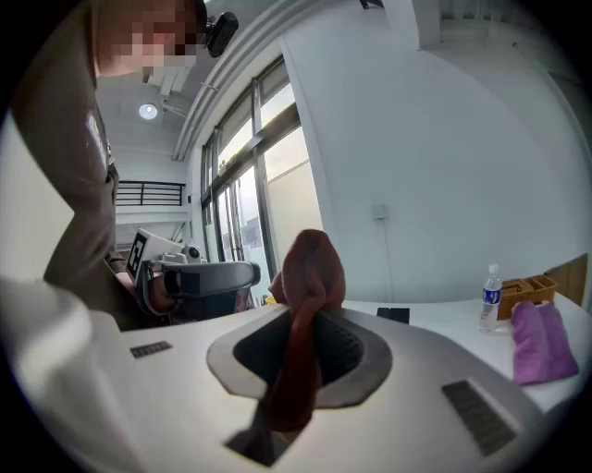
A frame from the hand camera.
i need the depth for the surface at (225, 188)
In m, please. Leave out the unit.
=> 2.391
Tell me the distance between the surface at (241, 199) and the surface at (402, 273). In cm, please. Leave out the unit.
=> 219.1
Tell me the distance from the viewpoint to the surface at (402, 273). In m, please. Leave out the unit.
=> 0.651
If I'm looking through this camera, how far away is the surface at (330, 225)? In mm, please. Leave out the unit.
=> 885
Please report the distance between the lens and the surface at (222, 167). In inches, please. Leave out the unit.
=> 90.5
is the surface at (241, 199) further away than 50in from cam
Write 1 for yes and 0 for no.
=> 1
